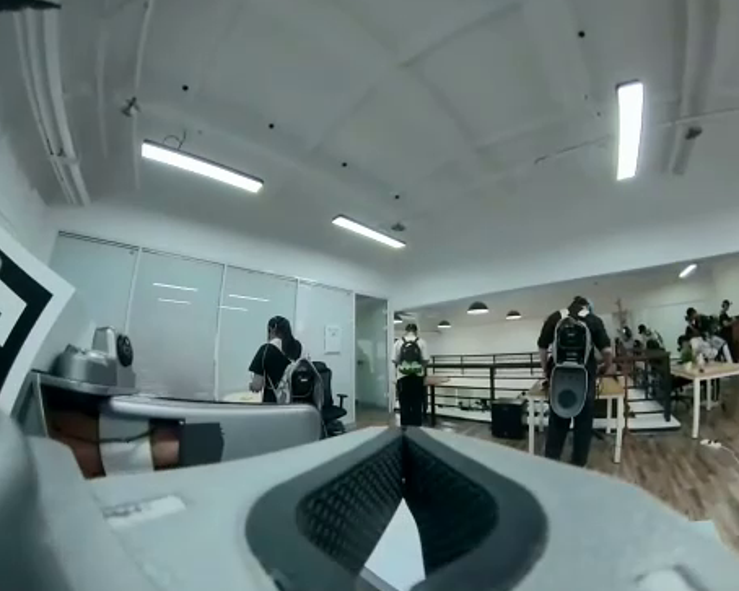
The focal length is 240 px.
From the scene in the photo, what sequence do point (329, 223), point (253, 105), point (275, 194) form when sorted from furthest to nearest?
1. point (329, 223)
2. point (275, 194)
3. point (253, 105)

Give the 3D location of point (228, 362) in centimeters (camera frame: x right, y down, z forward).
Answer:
(-186.6, 85.2, 302.3)

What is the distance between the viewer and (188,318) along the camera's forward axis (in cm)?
280.6

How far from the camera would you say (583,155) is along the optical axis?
222.6cm

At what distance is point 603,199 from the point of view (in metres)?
2.494

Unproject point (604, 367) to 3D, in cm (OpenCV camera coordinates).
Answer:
(209.6, 64.3, 156.5)

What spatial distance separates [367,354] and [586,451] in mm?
4001

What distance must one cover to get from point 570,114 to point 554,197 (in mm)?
1495

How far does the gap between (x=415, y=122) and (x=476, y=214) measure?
2175 mm

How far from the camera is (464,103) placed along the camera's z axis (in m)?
2.141

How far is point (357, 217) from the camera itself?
14.325ft

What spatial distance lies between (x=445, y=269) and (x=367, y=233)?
1830 millimetres

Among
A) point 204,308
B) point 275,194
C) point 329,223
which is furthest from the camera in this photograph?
point 329,223

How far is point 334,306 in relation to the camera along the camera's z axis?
4.322 m

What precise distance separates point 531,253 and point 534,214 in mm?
658

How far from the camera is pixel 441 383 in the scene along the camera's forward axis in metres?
3.575

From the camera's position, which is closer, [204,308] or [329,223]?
[204,308]

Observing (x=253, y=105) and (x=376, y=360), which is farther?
(x=376, y=360)

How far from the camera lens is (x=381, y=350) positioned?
4.984 meters

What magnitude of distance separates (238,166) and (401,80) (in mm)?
2379

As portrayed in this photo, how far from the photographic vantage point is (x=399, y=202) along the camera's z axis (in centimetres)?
400.2

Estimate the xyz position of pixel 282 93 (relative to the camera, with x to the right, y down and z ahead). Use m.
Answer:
(-0.976, -2.109, 2.173)
